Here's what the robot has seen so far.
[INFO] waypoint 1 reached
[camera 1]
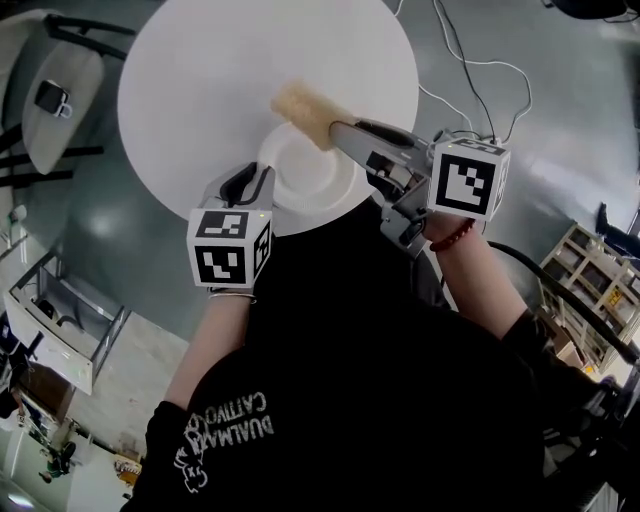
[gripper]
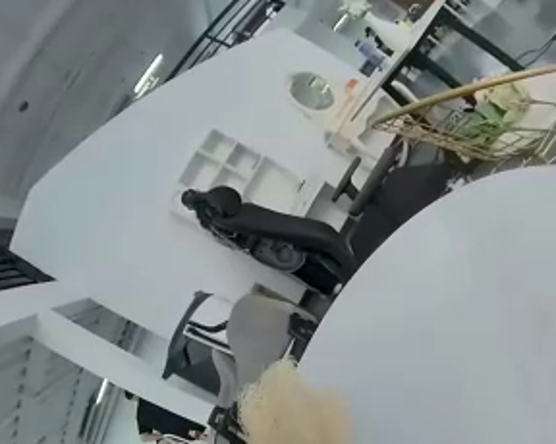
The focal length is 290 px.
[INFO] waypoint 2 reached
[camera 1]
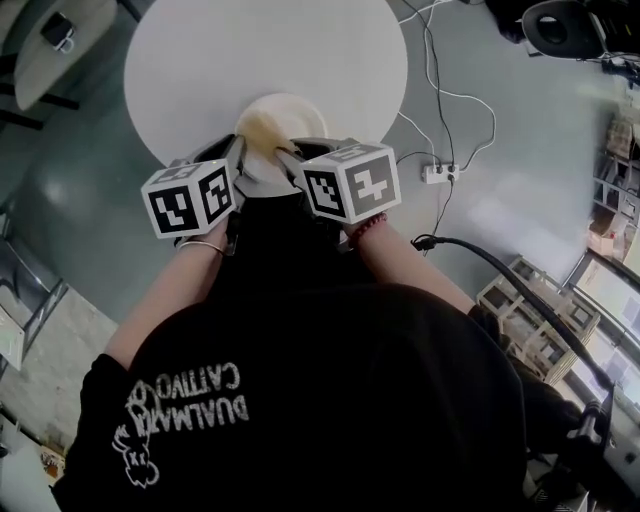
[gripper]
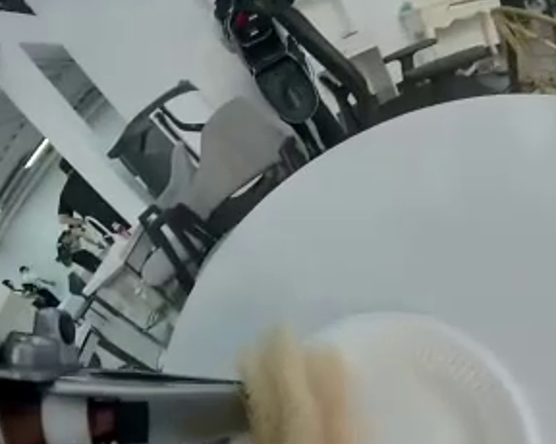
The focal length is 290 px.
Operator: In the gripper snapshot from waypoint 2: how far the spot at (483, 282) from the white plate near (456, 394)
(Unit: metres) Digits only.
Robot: 0.07
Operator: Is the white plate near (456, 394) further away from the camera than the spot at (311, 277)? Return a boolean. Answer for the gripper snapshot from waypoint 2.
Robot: false
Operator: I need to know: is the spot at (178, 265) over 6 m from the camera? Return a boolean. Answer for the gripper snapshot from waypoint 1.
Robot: false
